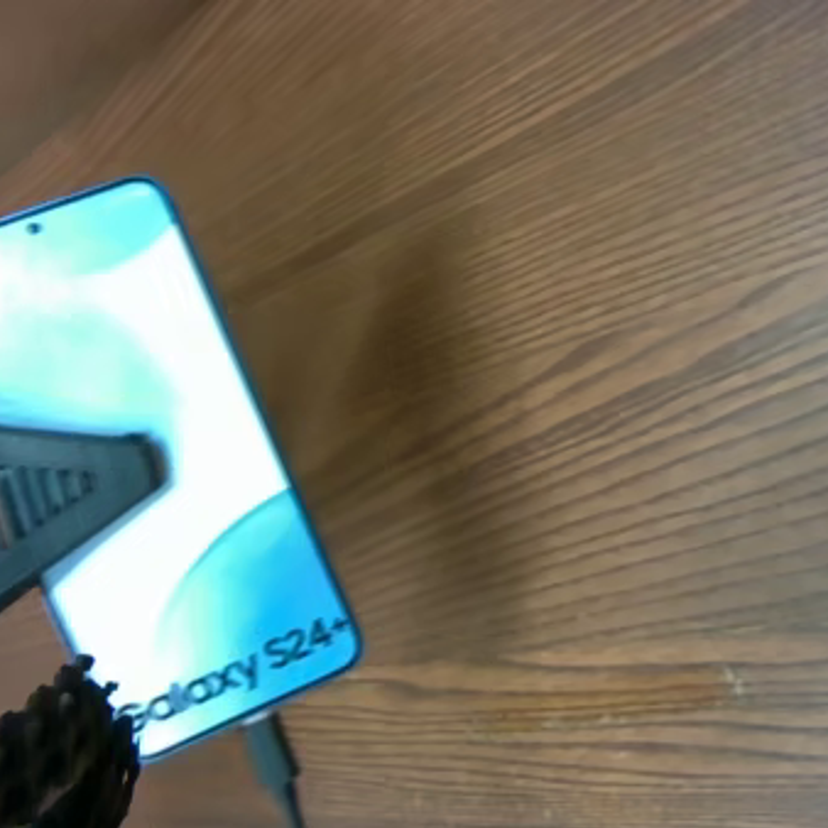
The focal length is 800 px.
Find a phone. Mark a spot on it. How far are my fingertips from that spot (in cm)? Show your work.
Where the fingertips would meet: at (532, 729), depth ≈ 9.5 cm
Phone: at (60, 302), depth ≈ 22.2 cm
Forward = object depth − fingertip depth = 22.2 − 9.5 = 12.7 cm
Right of the fingertips ≈ -13.3 cm
Down from the fingertips ≈ -7.3 cm
Straight-line distance = √(forward² + right² + down²) = √(12.7² + (-13.3)² + (-7.3)²) = 19.8 cm
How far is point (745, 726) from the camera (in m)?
0.287
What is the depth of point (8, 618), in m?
0.580
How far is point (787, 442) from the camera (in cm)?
27.7
